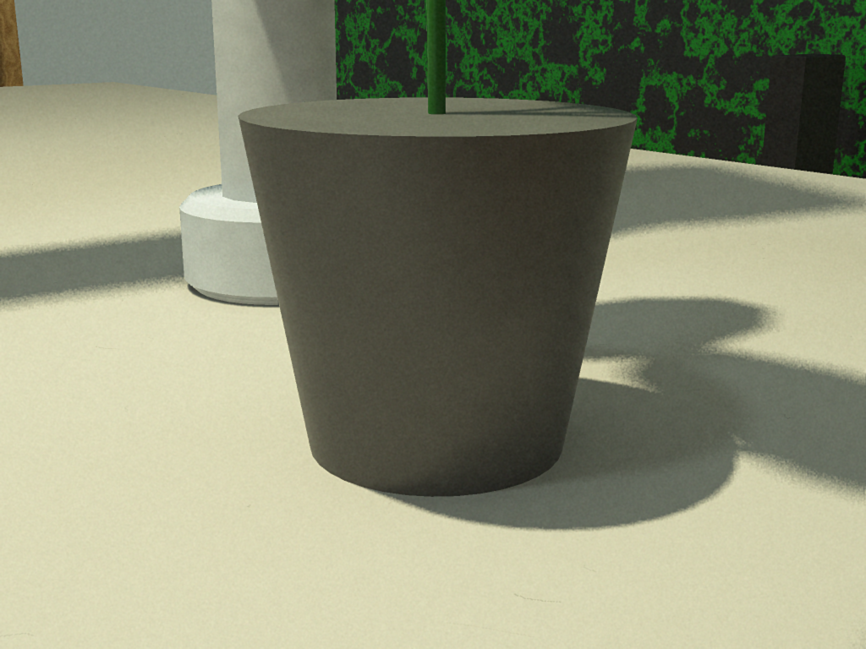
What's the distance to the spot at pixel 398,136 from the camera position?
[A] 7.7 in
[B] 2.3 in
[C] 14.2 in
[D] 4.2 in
A
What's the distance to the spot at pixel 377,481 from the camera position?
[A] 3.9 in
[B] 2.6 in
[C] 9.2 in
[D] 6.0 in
C
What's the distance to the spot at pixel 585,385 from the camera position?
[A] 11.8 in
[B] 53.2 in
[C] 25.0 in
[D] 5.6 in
A
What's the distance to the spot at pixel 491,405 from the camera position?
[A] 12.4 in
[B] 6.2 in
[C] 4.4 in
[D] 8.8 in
D
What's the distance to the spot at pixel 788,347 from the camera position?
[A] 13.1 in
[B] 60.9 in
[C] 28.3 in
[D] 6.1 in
A
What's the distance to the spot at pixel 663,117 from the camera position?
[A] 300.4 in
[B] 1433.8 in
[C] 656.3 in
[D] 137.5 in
D
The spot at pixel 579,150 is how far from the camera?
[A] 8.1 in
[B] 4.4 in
A
